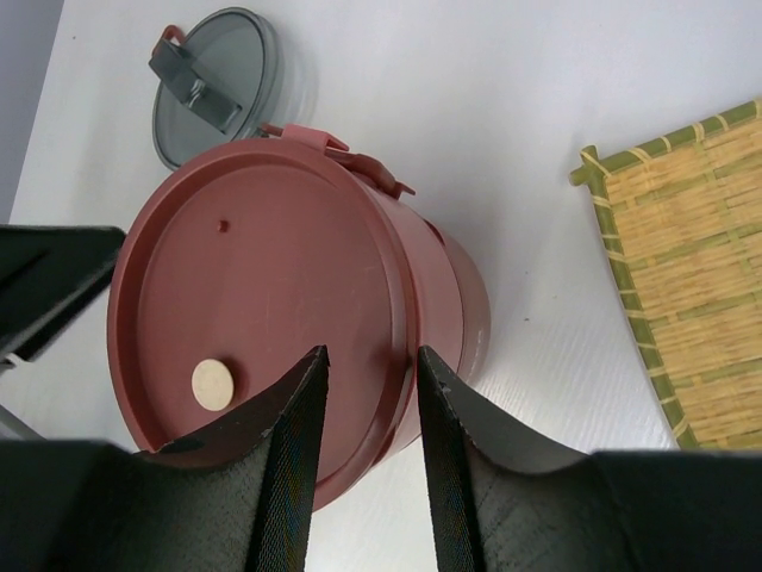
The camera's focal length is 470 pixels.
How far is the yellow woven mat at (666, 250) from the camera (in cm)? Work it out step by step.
True size ~ 15.5 cm
Edge pixels: (666, 135), (666, 417)
Size in pixels = 417 - 135 = 282 px
Depth = focal length * true size / size in pixels = 470 * 15.5 / 282 = 25.8 cm
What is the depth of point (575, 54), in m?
0.290
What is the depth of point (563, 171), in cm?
29.0
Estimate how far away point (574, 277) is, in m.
0.285
